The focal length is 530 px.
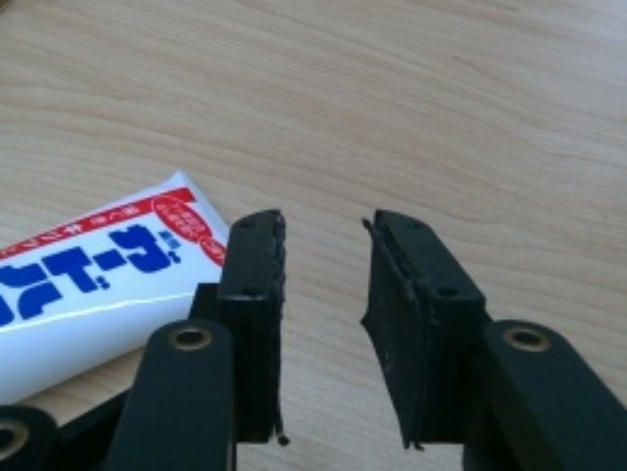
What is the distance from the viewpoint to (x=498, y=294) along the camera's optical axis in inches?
7.58

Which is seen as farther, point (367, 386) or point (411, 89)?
point (411, 89)

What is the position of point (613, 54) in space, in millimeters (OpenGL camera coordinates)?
(154, 93, -279)

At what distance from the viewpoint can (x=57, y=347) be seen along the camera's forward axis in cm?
14.3

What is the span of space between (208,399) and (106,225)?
121 millimetres

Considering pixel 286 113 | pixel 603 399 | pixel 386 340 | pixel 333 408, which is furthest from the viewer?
pixel 286 113

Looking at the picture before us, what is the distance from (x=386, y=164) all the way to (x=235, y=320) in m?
0.157

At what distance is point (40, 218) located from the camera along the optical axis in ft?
0.624

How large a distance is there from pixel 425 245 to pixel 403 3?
238mm

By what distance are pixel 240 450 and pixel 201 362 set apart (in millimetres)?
100

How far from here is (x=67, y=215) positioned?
19.2cm

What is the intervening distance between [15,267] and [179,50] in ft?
0.474

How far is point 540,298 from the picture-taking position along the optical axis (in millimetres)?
193

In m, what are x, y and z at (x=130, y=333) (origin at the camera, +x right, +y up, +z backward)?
(-0.054, -0.029, -0.153)

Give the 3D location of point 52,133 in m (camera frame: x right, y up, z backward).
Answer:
(-0.109, 0.043, -0.214)

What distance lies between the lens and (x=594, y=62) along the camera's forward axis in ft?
0.898

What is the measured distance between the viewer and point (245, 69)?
0.246m

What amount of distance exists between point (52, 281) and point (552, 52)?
257 mm

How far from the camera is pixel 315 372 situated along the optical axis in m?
0.170

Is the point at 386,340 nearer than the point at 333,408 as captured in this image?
Yes

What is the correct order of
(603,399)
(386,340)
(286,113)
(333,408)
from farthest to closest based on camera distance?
(286,113)
(333,408)
(386,340)
(603,399)

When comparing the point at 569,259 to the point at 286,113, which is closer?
the point at 569,259

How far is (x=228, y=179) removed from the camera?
0.686ft
